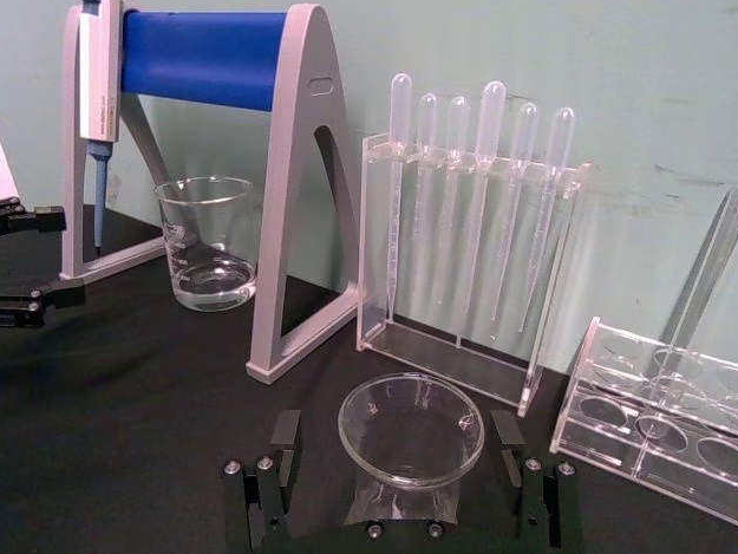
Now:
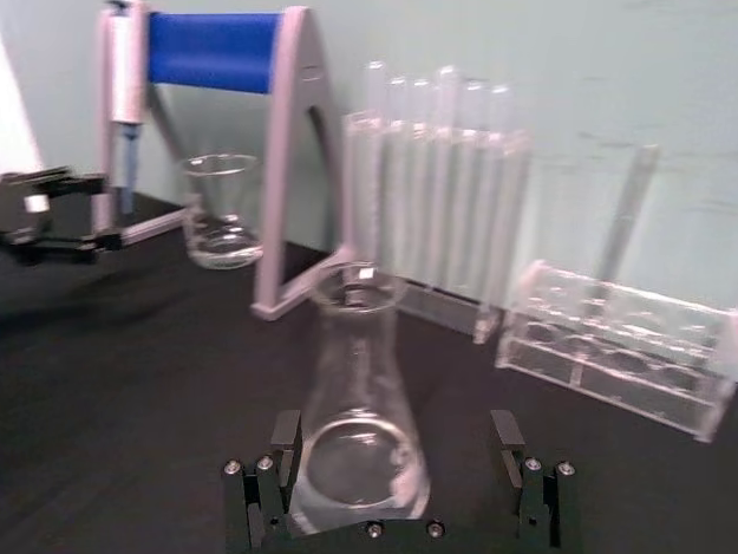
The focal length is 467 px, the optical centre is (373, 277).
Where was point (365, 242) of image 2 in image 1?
[380, 285]
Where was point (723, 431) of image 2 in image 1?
out of view
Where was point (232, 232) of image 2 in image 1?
[222, 265]
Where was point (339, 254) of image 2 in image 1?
[347, 295]
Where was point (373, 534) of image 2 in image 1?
on the gripper
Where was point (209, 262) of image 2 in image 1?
[194, 303]
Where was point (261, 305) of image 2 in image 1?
[256, 365]
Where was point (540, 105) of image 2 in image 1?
[605, 131]
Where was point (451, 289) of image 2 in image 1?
[482, 343]
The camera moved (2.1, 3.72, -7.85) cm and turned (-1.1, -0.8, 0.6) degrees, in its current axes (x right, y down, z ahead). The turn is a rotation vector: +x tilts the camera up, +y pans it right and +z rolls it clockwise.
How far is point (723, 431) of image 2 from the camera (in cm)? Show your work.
Match in image 1: out of view, so can't triangulate
Estimated depth ≈ 33.8 cm
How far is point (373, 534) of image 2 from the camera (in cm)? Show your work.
Match in image 1: it moves with the camera, so can't triangulate
Estimated depth ≈ 10.4 cm
